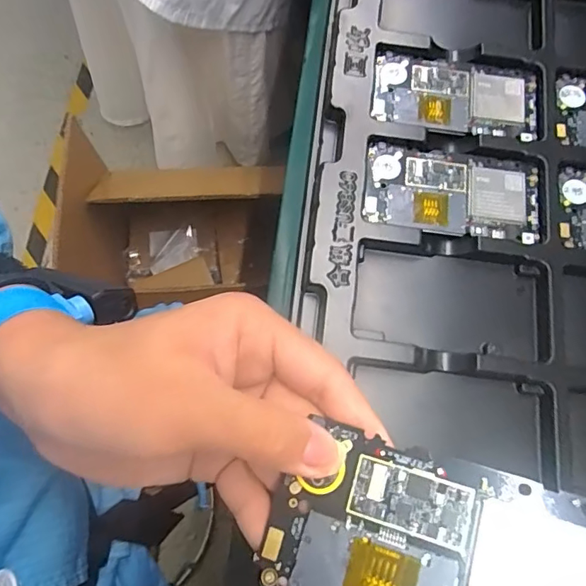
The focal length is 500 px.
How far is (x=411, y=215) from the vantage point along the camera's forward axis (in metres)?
0.355

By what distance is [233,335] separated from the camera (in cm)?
20.5

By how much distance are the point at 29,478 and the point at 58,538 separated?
49 millimetres

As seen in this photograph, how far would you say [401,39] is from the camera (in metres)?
0.398

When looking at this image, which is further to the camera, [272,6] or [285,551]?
[272,6]

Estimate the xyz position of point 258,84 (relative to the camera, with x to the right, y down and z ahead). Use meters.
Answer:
(-0.060, -0.365, 0.869)

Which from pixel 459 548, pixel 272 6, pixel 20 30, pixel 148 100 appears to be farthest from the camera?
pixel 20 30

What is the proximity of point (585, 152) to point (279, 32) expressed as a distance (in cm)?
60.5

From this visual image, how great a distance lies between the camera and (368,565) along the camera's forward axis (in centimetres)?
18.4

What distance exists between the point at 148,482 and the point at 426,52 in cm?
37.0

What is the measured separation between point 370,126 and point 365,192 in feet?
0.184

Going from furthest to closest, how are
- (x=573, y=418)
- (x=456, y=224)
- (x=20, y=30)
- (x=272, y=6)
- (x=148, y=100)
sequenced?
(x=20, y=30) > (x=148, y=100) > (x=272, y=6) > (x=456, y=224) > (x=573, y=418)

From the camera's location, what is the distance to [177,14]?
0.607m

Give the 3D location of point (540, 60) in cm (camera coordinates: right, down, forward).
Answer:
(19.7, -18.5, 39.5)

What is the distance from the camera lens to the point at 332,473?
0.636ft

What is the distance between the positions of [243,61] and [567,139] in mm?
588

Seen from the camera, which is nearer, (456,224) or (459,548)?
(459,548)

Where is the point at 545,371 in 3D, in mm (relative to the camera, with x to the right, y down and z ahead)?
(162, 51, 319)

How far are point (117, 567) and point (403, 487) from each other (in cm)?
31.5

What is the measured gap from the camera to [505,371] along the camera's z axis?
0.320m

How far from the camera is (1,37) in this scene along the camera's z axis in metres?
1.202

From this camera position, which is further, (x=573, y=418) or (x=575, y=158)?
(x=575, y=158)

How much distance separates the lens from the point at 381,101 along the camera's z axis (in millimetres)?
378
